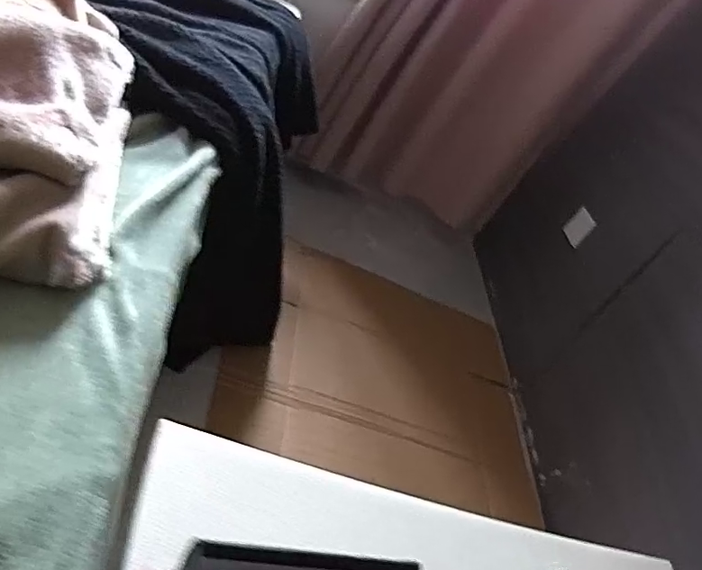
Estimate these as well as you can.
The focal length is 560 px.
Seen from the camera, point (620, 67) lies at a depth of 53 in.
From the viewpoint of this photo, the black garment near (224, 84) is 23 in away.
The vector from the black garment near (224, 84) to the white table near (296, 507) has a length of 18 in.
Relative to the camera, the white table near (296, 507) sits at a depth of 11 in.
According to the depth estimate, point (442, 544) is 12 in from the camera.
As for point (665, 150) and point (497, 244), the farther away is point (497, 244).
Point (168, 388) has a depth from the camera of 33 in.
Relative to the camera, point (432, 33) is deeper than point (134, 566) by 44 in.
